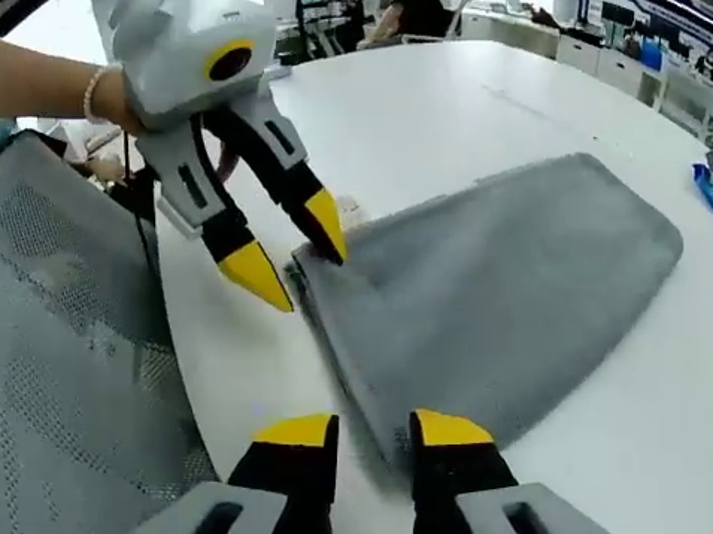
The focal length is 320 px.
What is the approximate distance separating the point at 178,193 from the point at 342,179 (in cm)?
18.9

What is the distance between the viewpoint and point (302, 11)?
4.880 feet

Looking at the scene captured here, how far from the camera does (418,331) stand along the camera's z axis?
18.0 cm

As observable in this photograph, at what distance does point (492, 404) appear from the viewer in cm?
14.3

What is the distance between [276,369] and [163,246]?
7.50 inches

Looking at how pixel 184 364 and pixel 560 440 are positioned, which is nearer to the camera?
pixel 560 440

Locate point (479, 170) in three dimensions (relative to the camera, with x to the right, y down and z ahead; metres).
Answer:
(0.127, -0.100, 0.299)

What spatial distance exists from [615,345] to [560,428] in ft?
0.251

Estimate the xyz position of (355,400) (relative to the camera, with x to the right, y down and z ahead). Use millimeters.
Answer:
(-1, 72, 160)

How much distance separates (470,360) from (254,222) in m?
0.215

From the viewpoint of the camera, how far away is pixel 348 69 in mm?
616

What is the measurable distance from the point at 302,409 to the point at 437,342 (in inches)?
3.44

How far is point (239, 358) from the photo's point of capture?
19.0 cm

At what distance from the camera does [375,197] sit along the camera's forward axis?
0.281 metres

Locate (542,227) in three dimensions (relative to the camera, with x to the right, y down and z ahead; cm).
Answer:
(15.1, -3.3, 22.4)

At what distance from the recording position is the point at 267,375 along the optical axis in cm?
18.2

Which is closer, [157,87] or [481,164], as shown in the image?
[157,87]

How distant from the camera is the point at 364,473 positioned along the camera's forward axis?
13.9 centimetres

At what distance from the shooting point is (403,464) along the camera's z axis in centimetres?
13.4

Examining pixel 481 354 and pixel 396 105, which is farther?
pixel 396 105

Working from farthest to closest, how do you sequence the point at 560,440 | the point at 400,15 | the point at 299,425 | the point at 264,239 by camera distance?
the point at 400,15, the point at 264,239, the point at 560,440, the point at 299,425

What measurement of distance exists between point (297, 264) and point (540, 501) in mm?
202

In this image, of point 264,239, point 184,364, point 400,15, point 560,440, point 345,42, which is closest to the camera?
point 560,440
